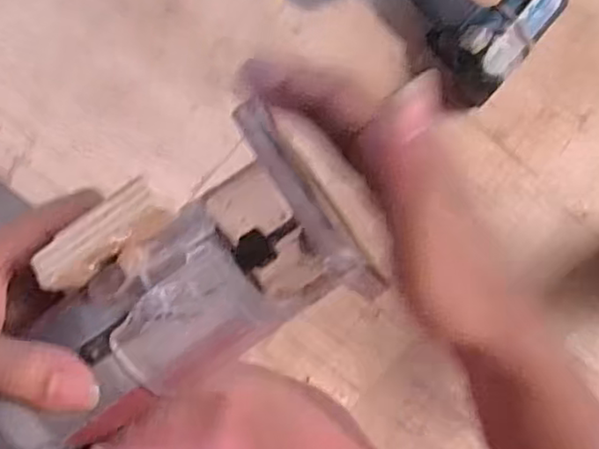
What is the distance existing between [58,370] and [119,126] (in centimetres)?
33.8

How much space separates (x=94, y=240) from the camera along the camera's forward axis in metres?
0.28

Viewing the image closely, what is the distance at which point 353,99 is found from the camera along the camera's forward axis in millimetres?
590

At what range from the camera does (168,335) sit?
28.2 cm

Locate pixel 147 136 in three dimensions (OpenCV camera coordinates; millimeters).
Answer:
(-134, -78, 579)

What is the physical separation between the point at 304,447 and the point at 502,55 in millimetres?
343

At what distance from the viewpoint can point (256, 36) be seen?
57.9cm

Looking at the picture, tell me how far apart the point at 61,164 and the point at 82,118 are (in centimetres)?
4.4

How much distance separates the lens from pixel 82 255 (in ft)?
0.92

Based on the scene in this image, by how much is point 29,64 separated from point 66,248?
1.154 ft

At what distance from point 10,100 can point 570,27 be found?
506mm

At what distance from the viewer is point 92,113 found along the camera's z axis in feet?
1.88

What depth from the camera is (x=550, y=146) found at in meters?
0.59

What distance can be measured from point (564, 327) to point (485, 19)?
277mm

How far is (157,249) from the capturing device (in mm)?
279

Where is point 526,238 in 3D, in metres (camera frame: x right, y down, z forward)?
(0.204, 0.012, 0.580)

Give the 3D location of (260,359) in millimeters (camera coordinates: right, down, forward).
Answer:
(-32, 113, 559)

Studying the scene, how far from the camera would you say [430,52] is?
1.864 ft
